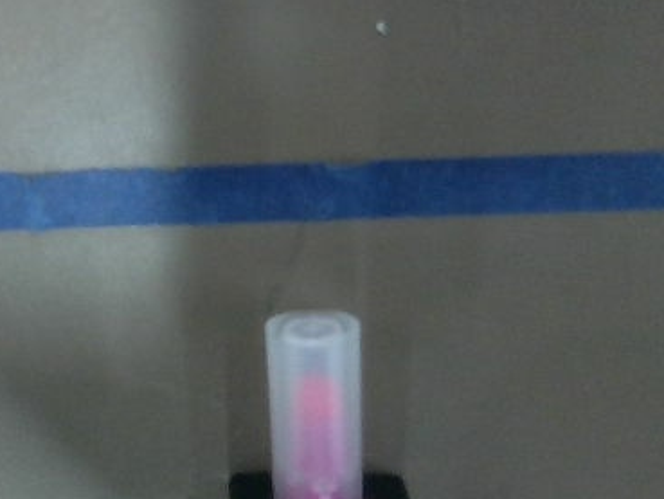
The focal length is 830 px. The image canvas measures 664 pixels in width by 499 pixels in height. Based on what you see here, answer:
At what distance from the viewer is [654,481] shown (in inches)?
6.52

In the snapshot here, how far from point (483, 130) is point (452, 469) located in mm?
64

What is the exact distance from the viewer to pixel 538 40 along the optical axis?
14.0 centimetres

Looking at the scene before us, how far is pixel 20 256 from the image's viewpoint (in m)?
0.145

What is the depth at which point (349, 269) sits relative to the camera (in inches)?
5.89

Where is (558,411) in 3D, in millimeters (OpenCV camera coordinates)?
(41, 30, 158)

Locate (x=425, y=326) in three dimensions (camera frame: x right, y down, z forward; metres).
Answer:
(0.017, 0.014, 0.153)

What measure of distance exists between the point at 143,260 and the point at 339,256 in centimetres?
3.5

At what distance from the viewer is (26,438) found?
0.505 feet

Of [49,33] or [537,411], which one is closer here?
[49,33]

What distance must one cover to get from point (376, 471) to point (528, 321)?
0.134 ft

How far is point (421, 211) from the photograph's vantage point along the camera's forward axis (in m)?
0.148

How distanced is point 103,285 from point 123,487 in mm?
41

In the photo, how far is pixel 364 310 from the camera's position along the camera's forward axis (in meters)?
0.151

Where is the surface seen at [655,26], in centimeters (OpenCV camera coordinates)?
(5.3, -3.7, 14.1)

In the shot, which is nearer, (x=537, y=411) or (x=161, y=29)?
(x=161, y=29)

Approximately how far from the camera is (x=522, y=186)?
14.8 centimetres

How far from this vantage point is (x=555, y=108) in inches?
5.65
